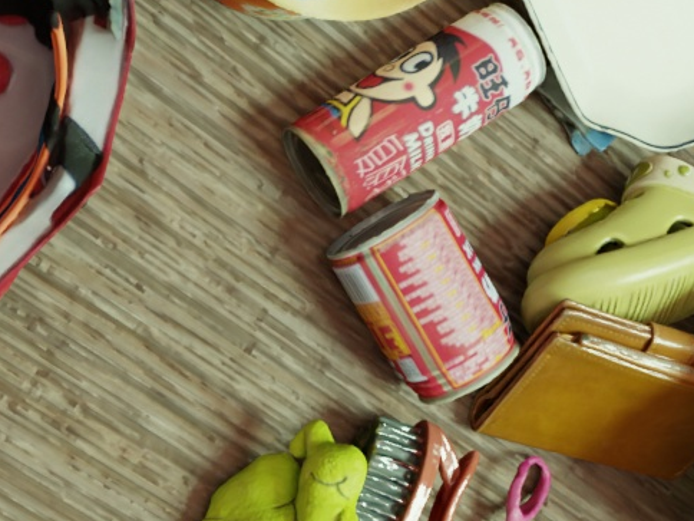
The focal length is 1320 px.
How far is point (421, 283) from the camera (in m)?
0.638
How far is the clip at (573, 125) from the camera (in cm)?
72.4
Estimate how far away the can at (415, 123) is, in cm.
67.1
